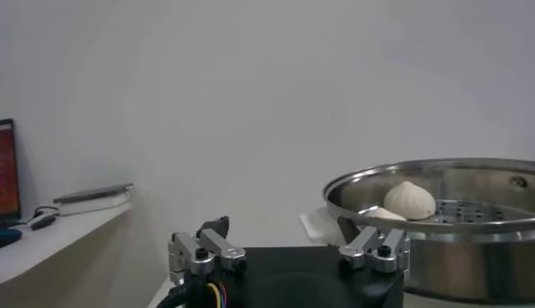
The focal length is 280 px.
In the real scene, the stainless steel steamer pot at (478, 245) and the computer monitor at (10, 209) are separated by 0.87 m, point to point.
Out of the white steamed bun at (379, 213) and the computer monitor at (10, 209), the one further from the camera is the computer monitor.
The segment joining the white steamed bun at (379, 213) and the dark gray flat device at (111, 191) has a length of 0.56 m.
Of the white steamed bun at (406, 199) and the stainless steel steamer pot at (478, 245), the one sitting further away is the white steamed bun.
